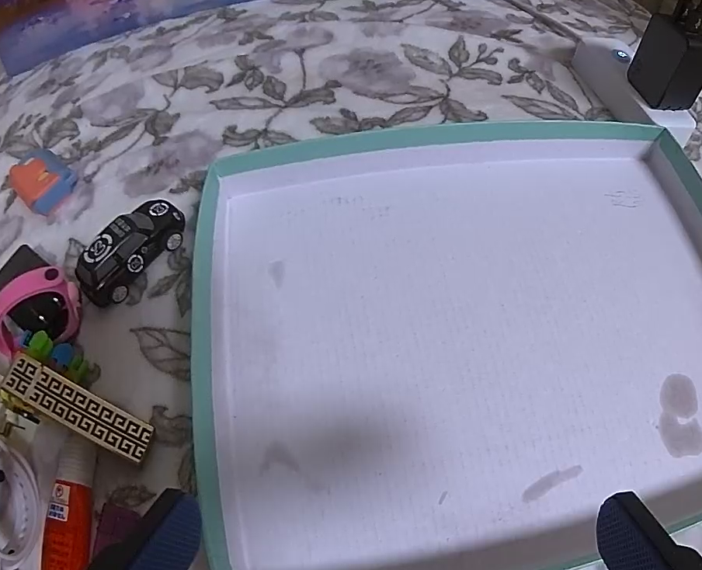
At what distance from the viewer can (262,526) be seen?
184 mm

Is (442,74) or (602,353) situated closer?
(602,353)

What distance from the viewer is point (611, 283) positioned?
232 mm

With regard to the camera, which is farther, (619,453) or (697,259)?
(697,259)

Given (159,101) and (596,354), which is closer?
(596,354)

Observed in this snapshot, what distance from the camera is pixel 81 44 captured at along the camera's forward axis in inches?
17.53

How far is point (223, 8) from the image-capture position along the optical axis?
1.439 ft

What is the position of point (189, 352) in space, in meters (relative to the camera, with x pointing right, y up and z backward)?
(-0.083, -0.033, -0.233)

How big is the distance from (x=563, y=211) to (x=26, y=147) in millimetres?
421

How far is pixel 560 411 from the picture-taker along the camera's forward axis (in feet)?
0.650

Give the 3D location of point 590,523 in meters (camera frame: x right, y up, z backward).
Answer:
(0.104, -0.102, -0.170)

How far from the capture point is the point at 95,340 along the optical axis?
24.2 centimetres

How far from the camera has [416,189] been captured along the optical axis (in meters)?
0.272

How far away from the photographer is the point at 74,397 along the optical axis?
19.0 cm

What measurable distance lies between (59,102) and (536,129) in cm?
42.7

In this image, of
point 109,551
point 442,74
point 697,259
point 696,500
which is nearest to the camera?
point 109,551

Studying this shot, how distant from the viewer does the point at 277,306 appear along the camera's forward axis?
23.8 centimetres

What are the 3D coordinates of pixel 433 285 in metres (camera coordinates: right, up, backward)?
(0.041, 0.000, -0.237)

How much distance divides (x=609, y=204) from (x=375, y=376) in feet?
0.592

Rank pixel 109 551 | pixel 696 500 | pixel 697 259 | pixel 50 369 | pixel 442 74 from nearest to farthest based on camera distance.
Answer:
pixel 109 551 < pixel 696 500 < pixel 50 369 < pixel 697 259 < pixel 442 74

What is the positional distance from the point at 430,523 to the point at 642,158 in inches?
10.90

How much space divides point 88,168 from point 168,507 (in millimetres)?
312

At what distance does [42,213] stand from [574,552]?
1.269 feet
